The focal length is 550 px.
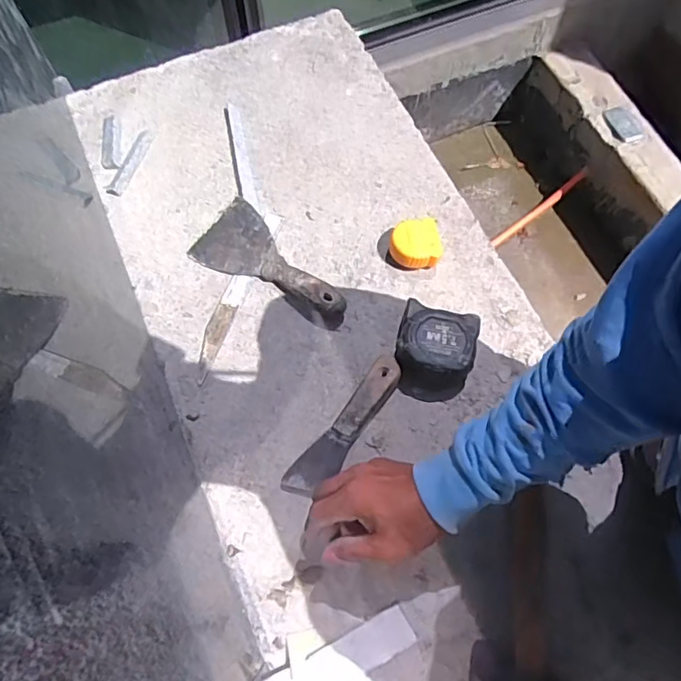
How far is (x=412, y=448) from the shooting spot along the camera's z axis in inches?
22.87

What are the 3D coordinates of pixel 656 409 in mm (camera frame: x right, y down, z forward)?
(214, 47, 371)

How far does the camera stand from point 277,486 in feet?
1.878

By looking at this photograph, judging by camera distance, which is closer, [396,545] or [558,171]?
[396,545]

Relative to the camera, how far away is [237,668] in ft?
1.682

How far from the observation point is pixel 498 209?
1.593 metres

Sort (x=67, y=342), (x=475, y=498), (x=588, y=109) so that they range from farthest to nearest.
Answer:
(x=588, y=109) → (x=67, y=342) → (x=475, y=498)

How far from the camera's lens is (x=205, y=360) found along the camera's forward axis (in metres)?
0.621

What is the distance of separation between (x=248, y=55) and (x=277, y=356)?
1.571ft

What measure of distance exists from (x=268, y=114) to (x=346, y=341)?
35.2cm

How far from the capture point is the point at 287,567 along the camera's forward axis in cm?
54.2

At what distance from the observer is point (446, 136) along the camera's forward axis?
1668mm

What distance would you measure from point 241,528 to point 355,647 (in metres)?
0.156

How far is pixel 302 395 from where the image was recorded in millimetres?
606

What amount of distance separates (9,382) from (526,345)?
22.99 inches

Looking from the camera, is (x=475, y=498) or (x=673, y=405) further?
(x=475, y=498)

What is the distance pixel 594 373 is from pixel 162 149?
24.27 inches

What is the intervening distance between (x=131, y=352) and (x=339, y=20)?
592 mm

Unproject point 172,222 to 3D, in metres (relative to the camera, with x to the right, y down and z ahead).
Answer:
(-0.213, -0.150, 0.695)

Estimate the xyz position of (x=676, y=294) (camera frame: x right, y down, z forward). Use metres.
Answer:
(0.194, -0.027, 0.317)

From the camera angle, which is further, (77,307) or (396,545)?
(77,307)

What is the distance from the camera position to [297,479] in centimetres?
56.7

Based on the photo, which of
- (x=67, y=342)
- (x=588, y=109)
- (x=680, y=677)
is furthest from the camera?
(x=588, y=109)
